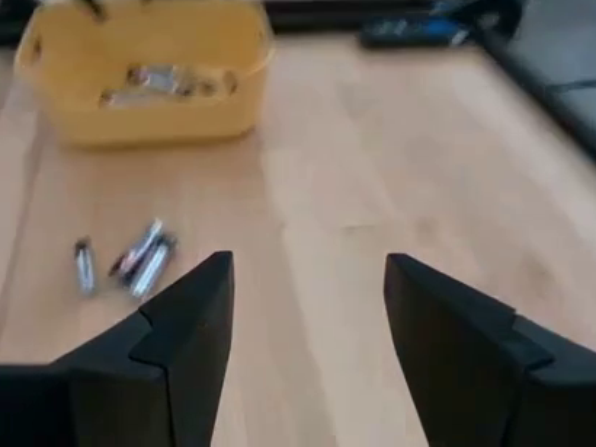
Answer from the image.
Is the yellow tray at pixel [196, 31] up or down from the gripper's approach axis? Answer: up
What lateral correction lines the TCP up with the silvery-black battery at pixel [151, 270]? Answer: left 8.8 cm
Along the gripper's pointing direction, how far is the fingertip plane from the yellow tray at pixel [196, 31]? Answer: approx. 40.1 cm
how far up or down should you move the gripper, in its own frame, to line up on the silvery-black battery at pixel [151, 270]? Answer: down 10.5 cm
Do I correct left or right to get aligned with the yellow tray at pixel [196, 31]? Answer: left
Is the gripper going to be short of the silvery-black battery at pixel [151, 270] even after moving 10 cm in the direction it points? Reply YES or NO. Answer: YES
